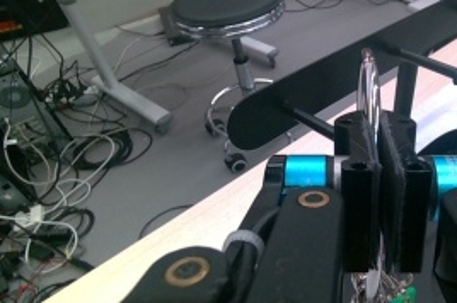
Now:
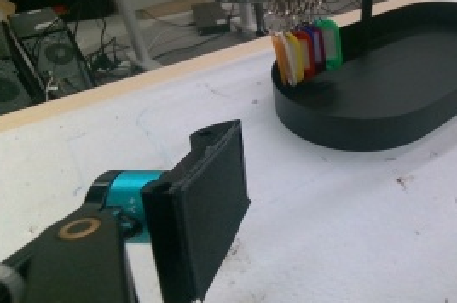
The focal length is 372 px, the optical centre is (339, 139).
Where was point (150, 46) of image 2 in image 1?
[118, 65]
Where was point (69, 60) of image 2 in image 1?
[26, 103]
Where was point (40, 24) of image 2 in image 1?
out of view
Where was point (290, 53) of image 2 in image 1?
hidden
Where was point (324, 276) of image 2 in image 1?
out of view
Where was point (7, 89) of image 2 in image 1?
out of view
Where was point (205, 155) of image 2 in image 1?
on the gripper
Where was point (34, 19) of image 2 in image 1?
out of view
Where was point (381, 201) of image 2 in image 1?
out of view
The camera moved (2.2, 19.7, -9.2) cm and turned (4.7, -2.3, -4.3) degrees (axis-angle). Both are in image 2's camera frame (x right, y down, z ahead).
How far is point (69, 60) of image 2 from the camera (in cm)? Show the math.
Same point in image 1: (26, 103)
Lens distortion: small
Corrected for the turn = (26, 103) rotated by (-4.7, 2.3, 4.3) degrees = (55, 112)
Shift in y = 112 - 60 = 52 px
Pixels from centre = 112 - 139 = -27 px
Depth = (focal length × move down - pixels from centre × move ahead) / shift = (372 × 19.7 - (-27) × (-9.2)) / 52 = (7328.4 - 248.4) / 52 = 7080 / 52 = 136.2 cm
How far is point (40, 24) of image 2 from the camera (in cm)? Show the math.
Same point in image 1: out of view, so can't triangulate
Depth by eye ≈ 131.9 cm
